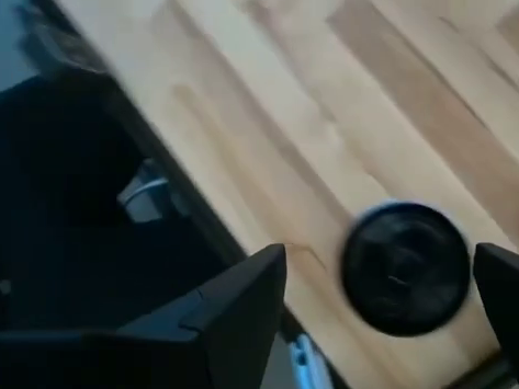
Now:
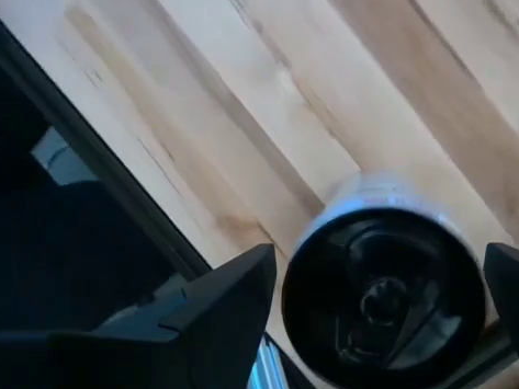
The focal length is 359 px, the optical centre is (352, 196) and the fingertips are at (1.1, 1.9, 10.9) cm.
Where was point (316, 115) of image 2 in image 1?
[358, 161]
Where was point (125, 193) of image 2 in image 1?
[207, 225]
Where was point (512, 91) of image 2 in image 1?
[518, 134]
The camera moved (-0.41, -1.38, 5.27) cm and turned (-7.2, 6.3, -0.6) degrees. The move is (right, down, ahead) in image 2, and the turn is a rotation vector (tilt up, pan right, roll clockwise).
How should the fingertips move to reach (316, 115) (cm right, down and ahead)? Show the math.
Match in image 1: (358, 161)
Lens distortion: small
With the camera's turn undone = (358, 161) rotated by (7.2, -6.3, 0.6) degrees = (319, 114)
Shift in x = 319 - 316 = 3 px, too small to triangulate
Depth: about 24.2 cm
Right of the camera = (x - centre x) * depth / focal length = (316 - 352) * 24.2 / 359 = -2.4 cm
Down from the camera = (y - centre y) * depth / focal length = (115 - 196) * 24.2 / 359 = -5.5 cm
From the fingertips = (right, down, depth) - fingertips = (-2.4, -5.5, 24.2) - (1.1, 1.9, 10.9) = (-3.5, -7.4, 13.3) cm
Would the fingertips close on that exact spot? no
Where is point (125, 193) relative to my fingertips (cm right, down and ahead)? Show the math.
Match in image 1: (207, 225)
Lens distortion: small
With the camera's turn undone = (207, 225) rotated by (7.2, -6.3, 0.6) degrees = (159, 178)
Shift in x = 159 - 125 = 34 px
Pixels from centre = 159 - 352 = -193 px
Depth = (focal length * move right - pixels from centre * move ahead) / shift = (359 * (-0.41) - (-193) * 5.27) / 34 = (-147.19 - (-1017.11)) / 34 = 869.92 / 34 = 25.6 cm
Right of the camera = (x - centre x) * depth / focal length = (125 - 352) * 25.6 / 359 = -16.2 cm
Down from the camera = (y - centre y) * depth / focal length = (193 - 196) * 25.6 / 359 = -0.2 cm
From the fingertips = (right, down, depth) - fingertips = (-16.2, -0.2, 25.6) - (1.1, 1.9, 10.9) = (-17.3, -2.1, 14.7) cm
Would the fingertips close on that exact spot? no
